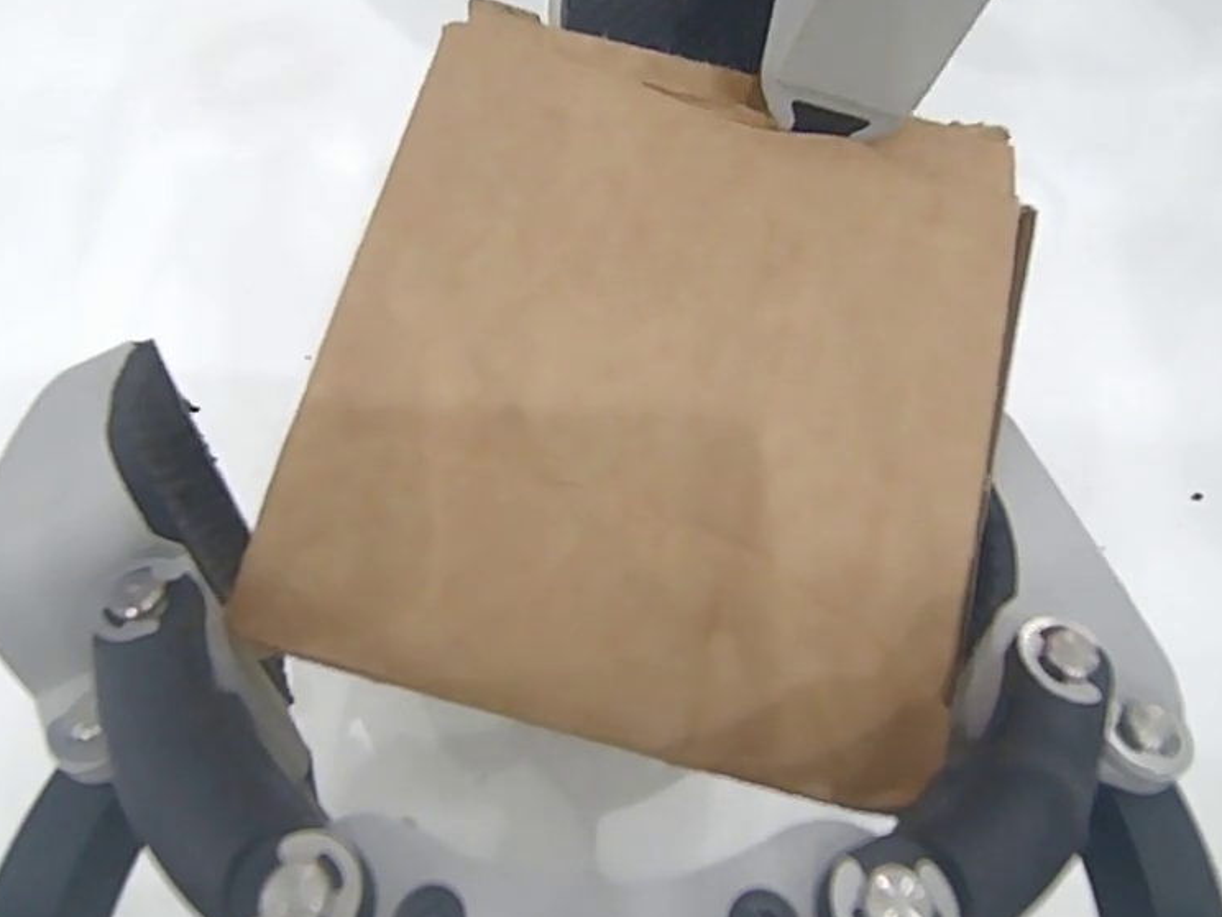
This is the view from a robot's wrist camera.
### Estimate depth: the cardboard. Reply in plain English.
In camera coordinates, the cardboard has a depth of 3.5 inches.

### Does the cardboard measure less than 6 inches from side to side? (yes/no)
yes

